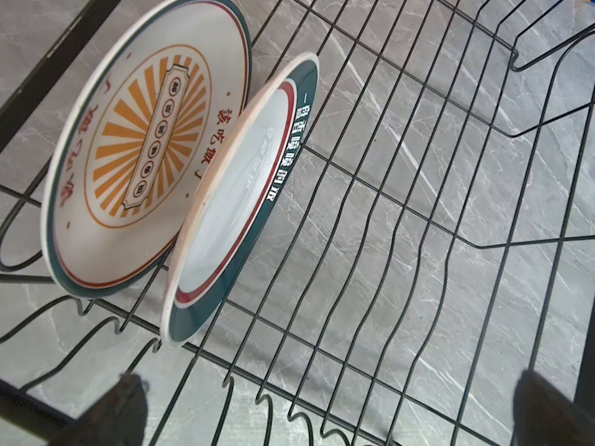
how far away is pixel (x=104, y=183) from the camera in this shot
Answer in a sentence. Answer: Seen from the camera, pixel (x=104, y=183) lies at a depth of 21.1 cm.
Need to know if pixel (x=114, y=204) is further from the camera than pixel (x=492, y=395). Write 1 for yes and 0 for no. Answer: 0
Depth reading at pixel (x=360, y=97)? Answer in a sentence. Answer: From the lens, pixel (x=360, y=97) is about 35.7 cm away.
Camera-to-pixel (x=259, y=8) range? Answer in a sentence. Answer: The distance between the lens and pixel (x=259, y=8) is 35.4 cm.
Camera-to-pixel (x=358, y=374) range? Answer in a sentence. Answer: The distance from the camera to pixel (x=358, y=374) comes out to 33.0 cm.
